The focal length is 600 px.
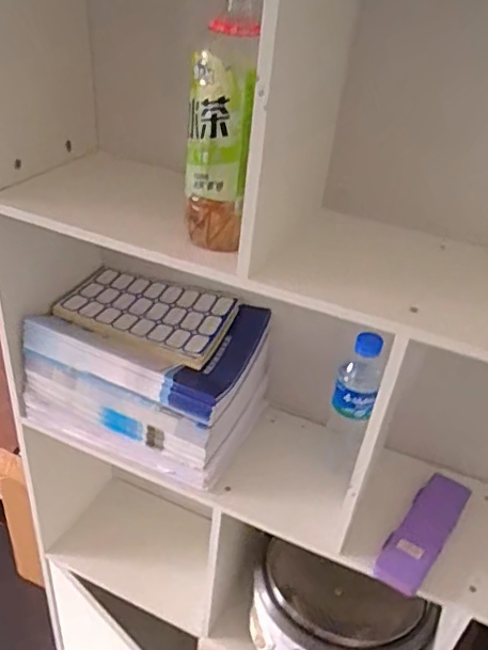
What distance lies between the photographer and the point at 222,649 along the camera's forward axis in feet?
3.035

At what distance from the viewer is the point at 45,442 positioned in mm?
1107

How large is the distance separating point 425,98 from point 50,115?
81.3 cm

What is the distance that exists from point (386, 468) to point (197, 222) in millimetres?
471

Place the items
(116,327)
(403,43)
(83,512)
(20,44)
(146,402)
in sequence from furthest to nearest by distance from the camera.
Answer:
1. (83,512)
2. (20,44)
3. (116,327)
4. (146,402)
5. (403,43)

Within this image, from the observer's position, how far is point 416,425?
2.767 ft

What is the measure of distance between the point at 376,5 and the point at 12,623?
1.396 metres

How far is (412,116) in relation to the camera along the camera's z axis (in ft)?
2.230

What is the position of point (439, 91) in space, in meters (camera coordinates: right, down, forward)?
(0.202, -0.239, 0.657)

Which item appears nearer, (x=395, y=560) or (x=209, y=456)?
(x=395, y=560)

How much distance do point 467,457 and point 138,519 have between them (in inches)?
23.61

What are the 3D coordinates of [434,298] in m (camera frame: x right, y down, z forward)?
(0.179, -0.023, 0.579)

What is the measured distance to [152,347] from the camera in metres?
0.800

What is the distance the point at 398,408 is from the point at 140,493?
1.833ft

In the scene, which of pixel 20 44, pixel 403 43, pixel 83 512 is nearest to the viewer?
pixel 403 43

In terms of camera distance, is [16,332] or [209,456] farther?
[16,332]

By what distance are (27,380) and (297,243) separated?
1.391ft

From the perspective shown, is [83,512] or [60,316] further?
[83,512]

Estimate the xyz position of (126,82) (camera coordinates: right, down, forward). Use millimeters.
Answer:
(-210, -424, 1095)

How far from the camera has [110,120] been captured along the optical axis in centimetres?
119.3

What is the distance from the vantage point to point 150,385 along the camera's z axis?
0.738 m

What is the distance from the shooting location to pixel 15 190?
2.390ft

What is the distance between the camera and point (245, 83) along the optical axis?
527mm
